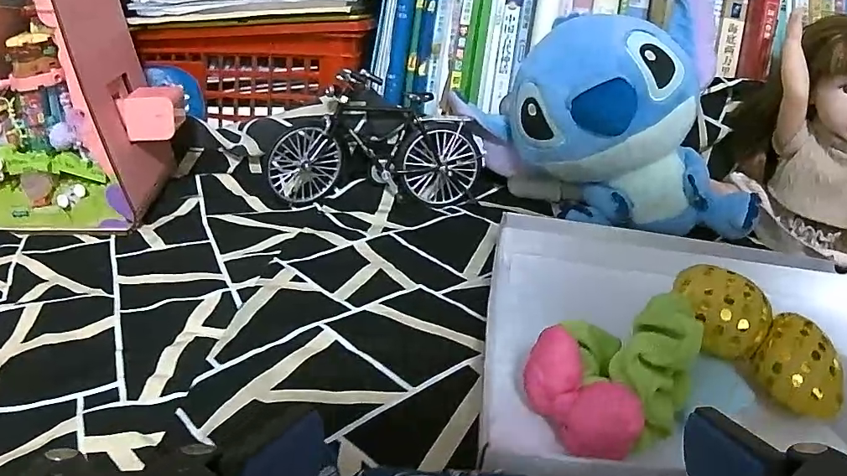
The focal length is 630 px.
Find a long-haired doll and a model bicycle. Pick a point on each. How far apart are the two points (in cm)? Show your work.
Long-haired doll: at (830, 137), depth ≈ 46.1 cm
Model bicycle: at (420, 156), depth ≈ 48.9 cm
Difference in the image plane ≈ 33.6 cm
Depth difference = 48.9 − 46.1 = 2.8 cm
Straight-line distance = √(difference in the image plane² + depth difference²) = √(33.6² + 2.8²) = 33.7 cm
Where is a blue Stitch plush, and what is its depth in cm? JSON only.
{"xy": [597, 114], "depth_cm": 41.3}
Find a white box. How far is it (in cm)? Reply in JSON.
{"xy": [555, 269], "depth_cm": 40.6}
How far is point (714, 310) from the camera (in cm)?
29.5
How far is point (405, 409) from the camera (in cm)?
27.4
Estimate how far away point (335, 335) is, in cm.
31.5
